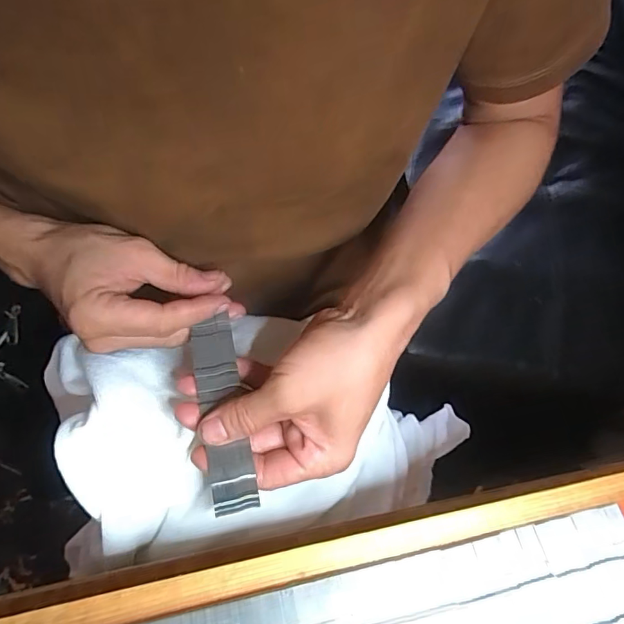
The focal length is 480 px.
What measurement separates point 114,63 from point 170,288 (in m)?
0.14

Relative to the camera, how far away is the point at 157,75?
0.23 meters

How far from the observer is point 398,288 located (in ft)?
0.94

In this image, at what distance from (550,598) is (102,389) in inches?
11.03

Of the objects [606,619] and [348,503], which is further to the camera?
[348,503]

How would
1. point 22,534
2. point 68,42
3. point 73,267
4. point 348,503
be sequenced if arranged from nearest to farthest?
point 68,42 < point 73,267 < point 348,503 < point 22,534

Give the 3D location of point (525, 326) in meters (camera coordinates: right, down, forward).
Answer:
(0.327, 0.023, 0.733)

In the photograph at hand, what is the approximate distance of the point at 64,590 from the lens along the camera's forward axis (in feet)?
0.80

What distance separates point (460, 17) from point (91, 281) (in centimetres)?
26.0

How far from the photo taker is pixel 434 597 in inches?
9.81

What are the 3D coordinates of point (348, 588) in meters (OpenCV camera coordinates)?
(0.019, 0.145, 0.250)

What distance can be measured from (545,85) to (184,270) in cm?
27.9

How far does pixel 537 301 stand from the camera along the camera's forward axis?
0.74 m

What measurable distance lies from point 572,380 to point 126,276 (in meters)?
0.66

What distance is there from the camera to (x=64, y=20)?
0.20m

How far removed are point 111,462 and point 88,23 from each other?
230mm

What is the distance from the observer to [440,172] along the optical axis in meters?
0.37

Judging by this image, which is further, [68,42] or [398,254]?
[398,254]

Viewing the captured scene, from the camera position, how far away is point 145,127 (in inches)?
9.80

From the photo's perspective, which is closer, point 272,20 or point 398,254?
point 272,20

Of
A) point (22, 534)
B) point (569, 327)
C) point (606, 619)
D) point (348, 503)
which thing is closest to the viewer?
point (606, 619)

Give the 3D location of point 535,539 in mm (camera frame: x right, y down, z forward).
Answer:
(123, 125, 262)

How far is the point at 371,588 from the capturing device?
9.87 inches
